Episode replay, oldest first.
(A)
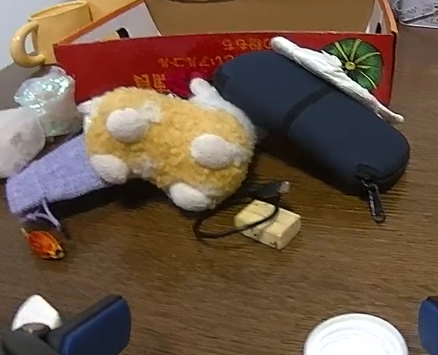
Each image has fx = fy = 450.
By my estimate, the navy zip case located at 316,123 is 278 mm from the camera.
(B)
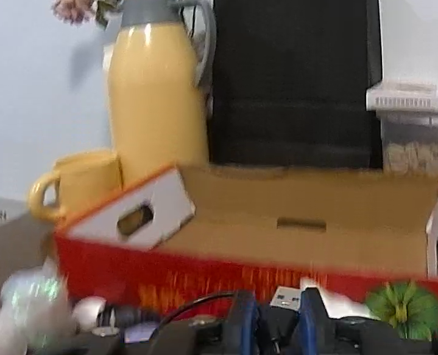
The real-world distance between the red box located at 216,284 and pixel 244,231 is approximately 208 mm.
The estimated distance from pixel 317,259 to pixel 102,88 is 703 mm.
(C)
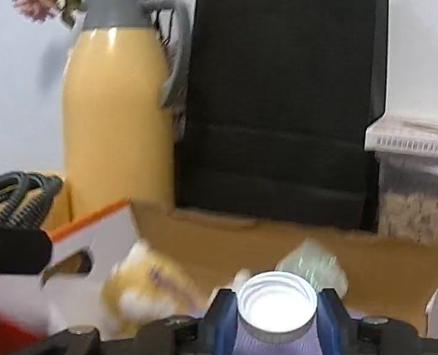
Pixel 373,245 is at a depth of 370 mm.
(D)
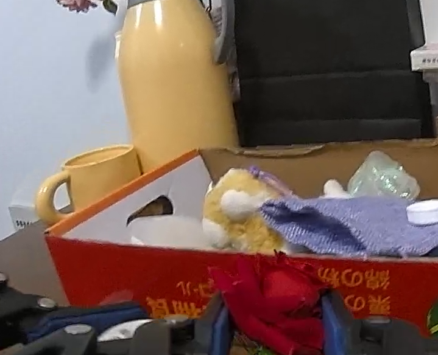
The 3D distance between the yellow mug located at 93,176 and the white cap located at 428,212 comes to 378 mm.
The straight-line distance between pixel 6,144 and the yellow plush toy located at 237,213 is 1175 mm.
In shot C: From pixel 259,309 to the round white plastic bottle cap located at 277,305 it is 6 mm.
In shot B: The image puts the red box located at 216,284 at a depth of 315 mm.
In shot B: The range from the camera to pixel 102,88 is 974 mm.
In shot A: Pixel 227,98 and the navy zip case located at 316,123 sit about 65 mm from each other.
